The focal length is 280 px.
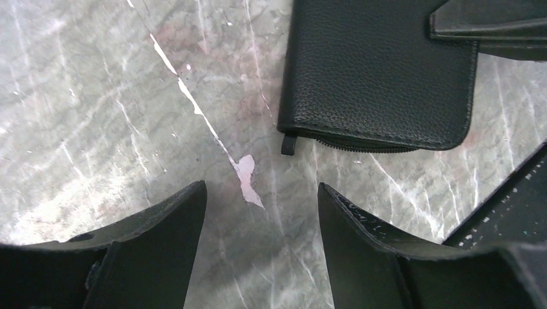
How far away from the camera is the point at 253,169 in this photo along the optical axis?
16.4 centimetres

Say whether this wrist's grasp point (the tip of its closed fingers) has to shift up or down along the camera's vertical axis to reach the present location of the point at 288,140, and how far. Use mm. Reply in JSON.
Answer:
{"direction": "up", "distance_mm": 27}

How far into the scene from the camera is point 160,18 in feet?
0.499

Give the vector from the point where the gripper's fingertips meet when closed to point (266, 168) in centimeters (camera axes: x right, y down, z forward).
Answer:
(0.2, -1.0, 1.8)

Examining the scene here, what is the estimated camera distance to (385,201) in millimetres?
191

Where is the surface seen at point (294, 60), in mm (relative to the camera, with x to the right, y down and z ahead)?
(12, -54, 155)

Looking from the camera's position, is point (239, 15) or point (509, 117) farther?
point (509, 117)

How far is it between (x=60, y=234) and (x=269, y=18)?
0.164 meters

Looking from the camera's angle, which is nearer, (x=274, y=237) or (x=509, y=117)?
(x=274, y=237)

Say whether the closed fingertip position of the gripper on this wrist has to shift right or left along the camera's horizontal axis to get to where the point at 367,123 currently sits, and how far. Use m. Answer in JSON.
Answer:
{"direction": "right", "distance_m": 0.057}

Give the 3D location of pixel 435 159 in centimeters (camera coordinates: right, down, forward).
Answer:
(12.1, 0.3, 20.6)

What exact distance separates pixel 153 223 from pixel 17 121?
0.331 ft

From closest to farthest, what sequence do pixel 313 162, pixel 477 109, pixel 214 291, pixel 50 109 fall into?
pixel 50 109 < pixel 214 291 < pixel 313 162 < pixel 477 109

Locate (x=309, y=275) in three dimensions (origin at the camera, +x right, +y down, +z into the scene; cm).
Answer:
(2.3, 7.4, 17.3)

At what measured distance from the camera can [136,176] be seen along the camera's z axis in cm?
14.5

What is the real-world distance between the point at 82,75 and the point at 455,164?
0.828 ft

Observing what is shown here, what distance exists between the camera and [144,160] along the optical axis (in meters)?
0.147

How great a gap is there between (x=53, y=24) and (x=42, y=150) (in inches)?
2.47

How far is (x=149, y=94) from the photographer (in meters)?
0.149

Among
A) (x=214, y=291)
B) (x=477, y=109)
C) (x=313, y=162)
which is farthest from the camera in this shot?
(x=477, y=109)

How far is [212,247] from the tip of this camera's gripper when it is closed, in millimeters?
44

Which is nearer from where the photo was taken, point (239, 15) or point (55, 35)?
point (55, 35)

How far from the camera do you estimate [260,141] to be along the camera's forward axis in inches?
6.55

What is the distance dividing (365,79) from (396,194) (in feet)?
0.292

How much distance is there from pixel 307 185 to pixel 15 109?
155 millimetres

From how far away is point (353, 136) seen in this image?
149mm

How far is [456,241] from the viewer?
20.9 cm
